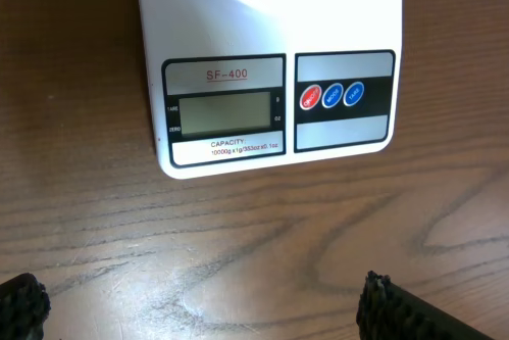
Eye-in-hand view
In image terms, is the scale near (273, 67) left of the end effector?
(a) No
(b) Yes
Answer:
a
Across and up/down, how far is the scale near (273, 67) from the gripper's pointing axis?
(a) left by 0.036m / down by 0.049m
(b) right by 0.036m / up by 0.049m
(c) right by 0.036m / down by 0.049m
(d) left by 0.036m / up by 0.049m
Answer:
b
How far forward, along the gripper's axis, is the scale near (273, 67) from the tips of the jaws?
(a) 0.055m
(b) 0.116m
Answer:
b
